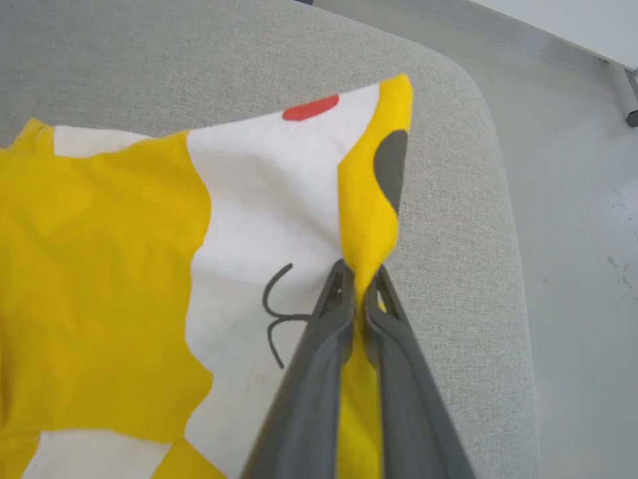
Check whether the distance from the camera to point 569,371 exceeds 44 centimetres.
yes
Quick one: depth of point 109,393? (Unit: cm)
approx. 16 centimetres
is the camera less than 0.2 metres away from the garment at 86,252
yes
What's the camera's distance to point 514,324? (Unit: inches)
approx. 10 inches
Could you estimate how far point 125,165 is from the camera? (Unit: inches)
approx. 7 inches
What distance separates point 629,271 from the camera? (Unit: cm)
approx. 79 centimetres
